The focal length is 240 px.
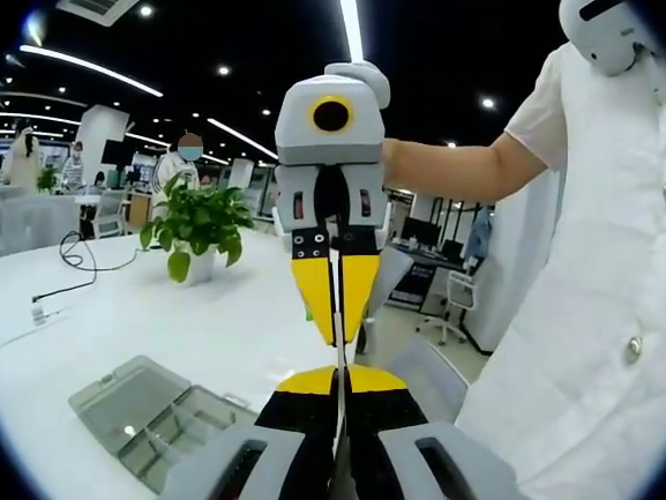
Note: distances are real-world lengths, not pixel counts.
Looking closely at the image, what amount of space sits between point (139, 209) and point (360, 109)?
4865 mm

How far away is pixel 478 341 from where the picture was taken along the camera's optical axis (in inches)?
82.42

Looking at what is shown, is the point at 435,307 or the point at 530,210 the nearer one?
the point at 530,210

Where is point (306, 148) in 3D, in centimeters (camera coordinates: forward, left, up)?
(15.9, 1.9, 7.1)

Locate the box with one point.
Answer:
(150, 416)

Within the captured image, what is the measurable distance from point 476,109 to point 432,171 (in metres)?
3.433

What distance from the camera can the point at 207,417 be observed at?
235mm

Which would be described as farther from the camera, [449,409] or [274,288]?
[274,288]

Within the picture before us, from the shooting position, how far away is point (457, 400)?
0.186 m

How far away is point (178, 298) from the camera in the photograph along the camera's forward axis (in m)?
0.533

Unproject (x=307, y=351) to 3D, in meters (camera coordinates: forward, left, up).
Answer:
(0.475, 0.054, -0.211)

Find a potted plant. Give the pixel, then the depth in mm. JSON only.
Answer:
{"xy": [196, 219], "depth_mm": 585}

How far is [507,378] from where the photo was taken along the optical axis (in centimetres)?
12.8

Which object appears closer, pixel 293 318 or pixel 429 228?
pixel 293 318

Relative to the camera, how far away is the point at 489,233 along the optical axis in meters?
2.341

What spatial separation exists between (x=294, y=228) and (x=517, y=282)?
2383mm

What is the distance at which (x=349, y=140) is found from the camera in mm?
155

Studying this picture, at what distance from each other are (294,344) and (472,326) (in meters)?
2.519

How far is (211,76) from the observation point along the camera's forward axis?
9.450ft
